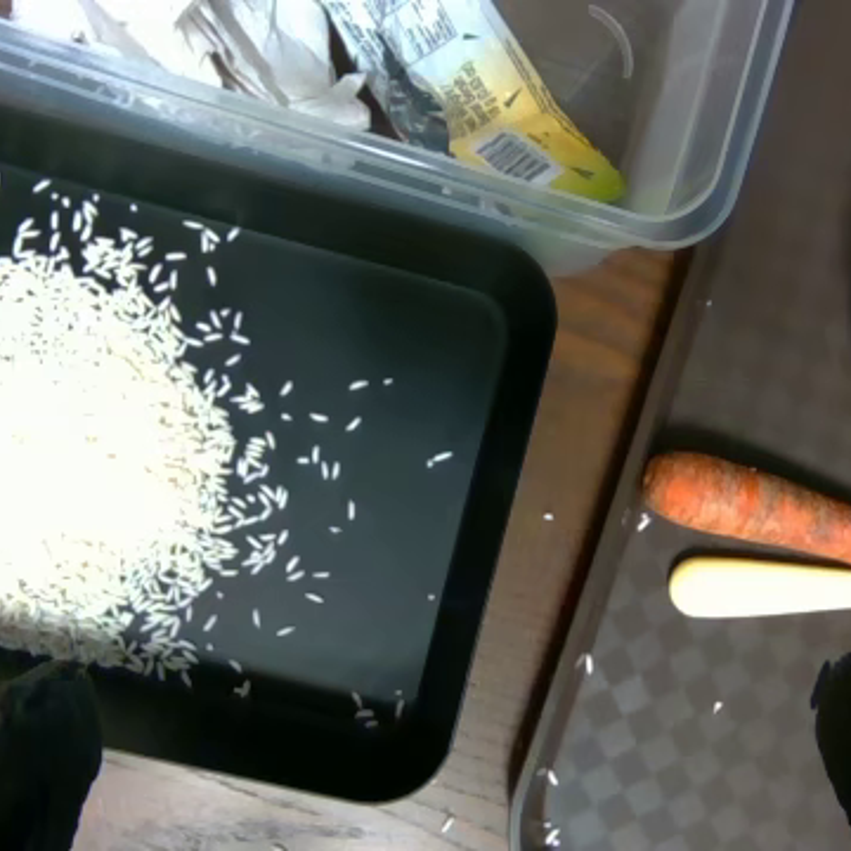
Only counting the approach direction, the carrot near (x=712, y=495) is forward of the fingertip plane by 16.1 cm.
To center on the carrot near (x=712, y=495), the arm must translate right.
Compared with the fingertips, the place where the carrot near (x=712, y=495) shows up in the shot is higher.
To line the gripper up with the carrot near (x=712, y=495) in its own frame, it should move 9.1 cm to the right and 6.8 cm down.
